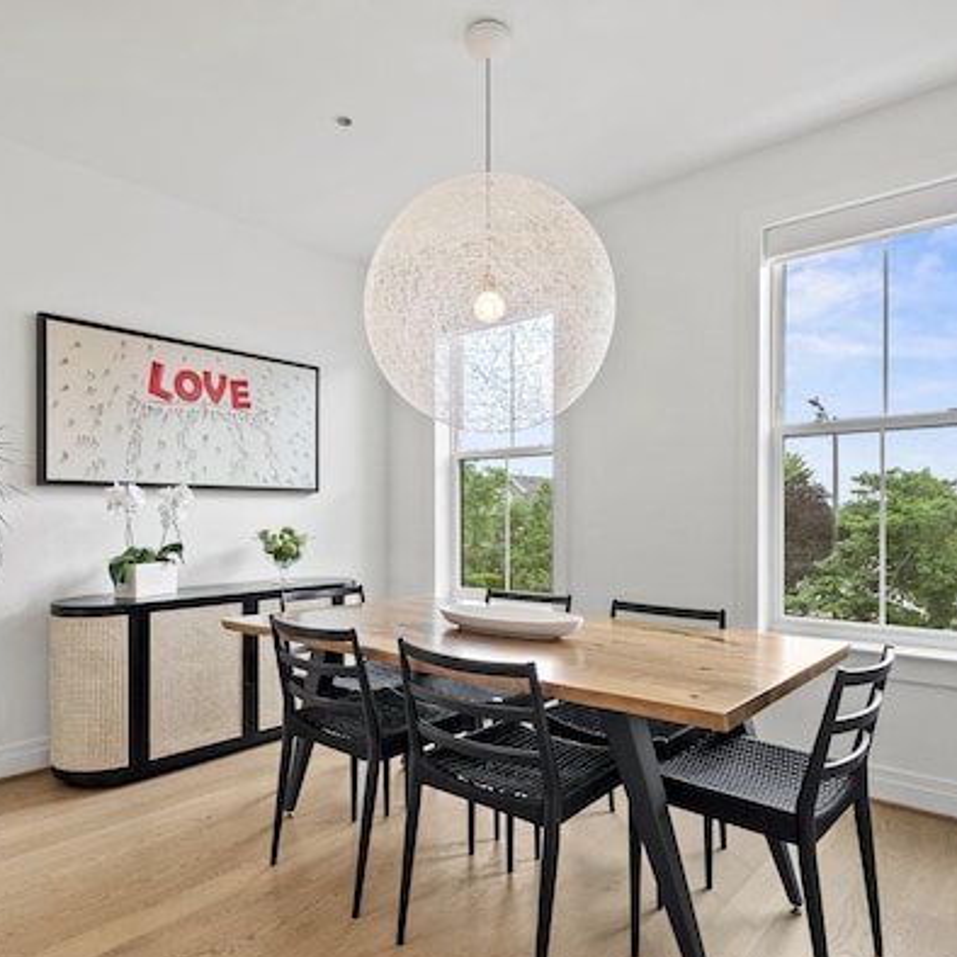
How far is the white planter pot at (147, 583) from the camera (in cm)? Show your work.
Edge pixels: (116, 585), (178, 580)
Real size ≈ 28.3 cm
Size in pixels = √((178 - 116)² + (585 - 580)²) = 62 px
Focal length ≈ 710 px
Distance = focal length · real size / size in pixels = 710 · 28.3 / 62 = 324.1 cm
